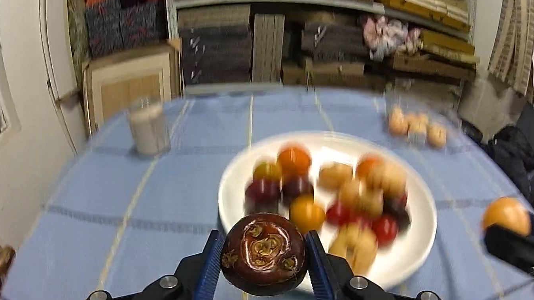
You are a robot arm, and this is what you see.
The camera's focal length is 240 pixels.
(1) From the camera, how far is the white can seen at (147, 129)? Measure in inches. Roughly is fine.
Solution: ~14 in
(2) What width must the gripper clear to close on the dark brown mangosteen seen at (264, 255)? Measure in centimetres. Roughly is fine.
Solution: ~4 cm
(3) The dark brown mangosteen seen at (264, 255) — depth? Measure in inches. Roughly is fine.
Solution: ~4 in
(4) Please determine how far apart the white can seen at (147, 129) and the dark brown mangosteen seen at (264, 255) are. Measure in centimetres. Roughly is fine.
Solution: ~33 cm
